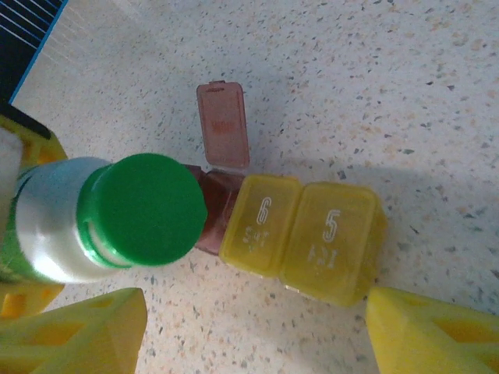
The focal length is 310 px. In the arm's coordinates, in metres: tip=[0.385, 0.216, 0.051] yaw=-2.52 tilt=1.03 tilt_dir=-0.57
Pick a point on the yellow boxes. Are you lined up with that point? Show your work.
Yellow boxes: pixel (308, 234)
Going straight down, the gripper lands at: (308, 312)
Offset right in the image ≈ 0.013 m
Offset up in the image ≈ 0.024 m
Image right, in the arm's axes = (cos(yaw), sin(yaw)) = (cos(-2.52), sin(-2.52)) = (-0.813, -0.582)
Image up, in the arm's axes = (-sin(yaw), cos(yaw)) = (0.582, -0.813)
Move = offset right × image right + offset up × image up = 0.013 × (-0.813, -0.582) + 0.024 × (0.582, -0.813) = (0.003, -0.027) m
Target = tip + move = (0.385, 0.216) + (0.003, -0.027) = (0.388, 0.189) m
Length of the move = √(0.003² + (-0.027)²) = 0.027 m
Lined up (within 0.02 m)? 0.027 ≥ 0.02, so no
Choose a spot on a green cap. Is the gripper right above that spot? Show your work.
Green cap: pixel (141, 209)
Going straight down, the gripper lands at: (308, 312)
Offset right in the image ≈ -0.027 m
Offset up in the image ≈ 0.028 m
Image right, in the arm's axes = (cos(yaw), sin(yaw)) = (cos(-2.52), sin(-2.52)) = (-0.813, -0.582)
Image up, in the arm's axes = (-sin(yaw), cos(yaw)) = (0.582, -0.813)
Move = offset right × image right + offset up × image up = -0.027 × (-0.813, -0.582) + 0.028 × (0.582, -0.813) = (0.038, -0.007) m
Target = tip + move = (0.385, 0.216) + (0.038, -0.007) = (0.423, 0.209) m
Length of the move = √(0.038² + (-0.007)²) = 0.039 m
Lined up (within 0.02 m)? 0.039 ≥ 0.02, so no
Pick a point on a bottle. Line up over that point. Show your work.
Bottle: pixel (55, 226)
Going straight down, the gripper lands at: (308, 312)
Offset right in the image ≈ -0.053 m
Offset up in the image ≈ 0.023 m
Image right, in the arm's axes = (cos(yaw), sin(yaw)) = (cos(-2.52), sin(-2.52)) = (-0.813, -0.582)
Image up, in the arm's axes = (-sin(yaw), cos(yaw)) = (0.582, -0.813)
Move = offset right × image right + offset up × image up = -0.053 × (-0.813, -0.582) + 0.023 × (0.582, -0.813) = (0.056, 0.012) m
Target = tip + move = (0.385, 0.216) + (0.056, 0.012) = (0.441, 0.228) m
Length of the move = √(0.056² + 0.012²) = 0.057 m
Lined up already (within 0.02 m)? 0.057 ≥ 0.02, so no
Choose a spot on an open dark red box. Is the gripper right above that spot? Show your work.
Open dark red box: pixel (213, 211)
Going straight down, the gripper lands at: (308, 312)
Offset right in the image ≈ -0.030 m
Offset up in the image ≈ 0.042 m
Image right, in the arm's axes = (cos(yaw), sin(yaw)) = (cos(-2.52), sin(-2.52)) = (-0.813, -0.582)
Image up, in the arm's axes = (-sin(yaw), cos(yaw)) = (0.582, -0.813)
Move = offset right × image right + offset up × image up = -0.030 × (-0.813, -0.582) + 0.042 × (0.582, -0.813) = (0.049, -0.017) m
Target = tip + move = (0.385, 0.216) + (0.049, -0.017) = (0.434, 0.199) m
Length of the move = √(0.049² + (-0.017)²) = 0.052 m
Lined up (within 0.02 m)? 0.052 ≥ 0.02, so no
